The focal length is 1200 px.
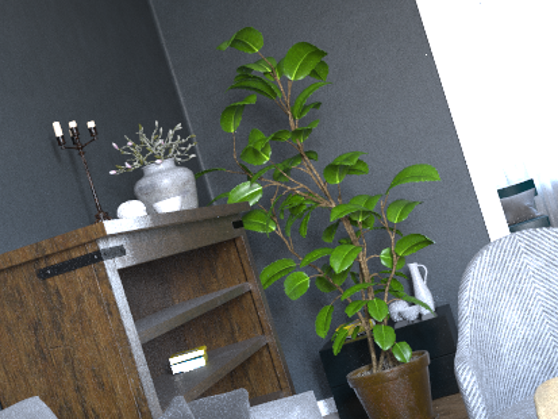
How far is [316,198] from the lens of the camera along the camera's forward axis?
5388 millimetres

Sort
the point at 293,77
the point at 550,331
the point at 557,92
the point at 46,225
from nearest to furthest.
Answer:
the point at 550,331, the point at 46,225, the point at 293,77, the point at 557,92

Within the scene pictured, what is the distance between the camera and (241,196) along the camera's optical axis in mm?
5325

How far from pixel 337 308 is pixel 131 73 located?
1676 millimetres

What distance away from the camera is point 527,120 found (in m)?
10.6

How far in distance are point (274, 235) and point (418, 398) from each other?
1.57m

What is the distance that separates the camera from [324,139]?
20.9 feet

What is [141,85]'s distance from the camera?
19.1 feet

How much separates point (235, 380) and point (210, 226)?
2.84ft

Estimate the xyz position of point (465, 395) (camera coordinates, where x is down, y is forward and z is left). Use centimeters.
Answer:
(44, 281, -44)

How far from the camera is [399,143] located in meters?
6.29

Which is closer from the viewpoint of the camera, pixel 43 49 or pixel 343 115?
pixel 43 49

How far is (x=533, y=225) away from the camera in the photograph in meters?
10.0

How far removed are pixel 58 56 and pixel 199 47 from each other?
5.77ft

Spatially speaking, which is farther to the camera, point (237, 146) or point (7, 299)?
point (237, 146)

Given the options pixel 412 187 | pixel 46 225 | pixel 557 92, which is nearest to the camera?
pixel 46 225

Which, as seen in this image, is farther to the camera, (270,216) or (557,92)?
(557,92)

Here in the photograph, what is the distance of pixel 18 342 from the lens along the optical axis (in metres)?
3.29

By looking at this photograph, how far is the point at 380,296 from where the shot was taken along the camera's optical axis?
249 inches

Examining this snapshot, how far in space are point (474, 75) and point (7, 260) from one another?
791 centimetres

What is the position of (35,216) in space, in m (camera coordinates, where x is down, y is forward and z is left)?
(0.03, 4.02, 0.81)

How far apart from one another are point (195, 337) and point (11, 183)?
55.7 inches

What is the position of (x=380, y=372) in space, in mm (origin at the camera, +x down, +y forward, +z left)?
(696, 5090, -433)
